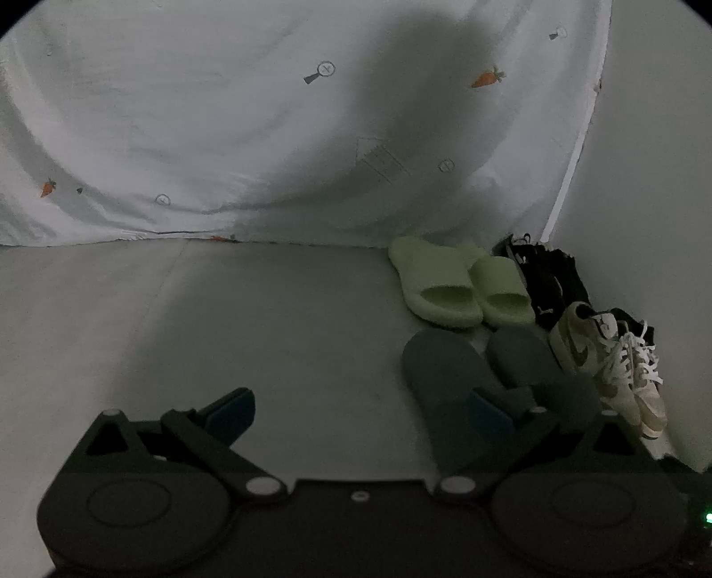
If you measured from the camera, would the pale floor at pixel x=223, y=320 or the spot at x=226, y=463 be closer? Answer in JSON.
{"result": "spot at x=226, y=463"}
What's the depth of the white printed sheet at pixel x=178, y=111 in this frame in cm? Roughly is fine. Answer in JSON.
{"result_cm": 40}
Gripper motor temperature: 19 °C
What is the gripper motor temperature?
The gripper motor temperature is 19 °C.
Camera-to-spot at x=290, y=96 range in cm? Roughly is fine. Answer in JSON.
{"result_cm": 43}
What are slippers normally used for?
Wearing on the feet, often indoors.
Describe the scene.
Several pairs of footwear sit on a pale floor near a wall, including pale green slippers, dark grey slippers, sneakers and black shoes. A white cloth printed with carrots and other small shapes hangs behind them. The dark gripper is visible along the bottom of the view.
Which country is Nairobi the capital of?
Nairobi is the capital of Kenya.
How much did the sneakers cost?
I can't tell from the photo.
